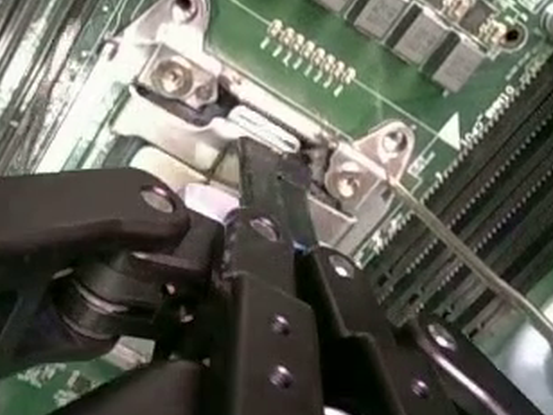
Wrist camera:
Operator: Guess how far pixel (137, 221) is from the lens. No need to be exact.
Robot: ~0.10 m
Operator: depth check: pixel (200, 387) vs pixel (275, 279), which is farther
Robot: Pixel (275, 279)
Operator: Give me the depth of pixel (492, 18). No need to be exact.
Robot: ~0.15 m
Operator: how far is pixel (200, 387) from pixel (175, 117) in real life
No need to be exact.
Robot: ~0.08 m
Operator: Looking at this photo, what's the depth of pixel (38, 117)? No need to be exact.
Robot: ~0.15 m
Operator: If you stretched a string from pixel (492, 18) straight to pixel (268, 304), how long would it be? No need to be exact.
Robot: ~0.09 m
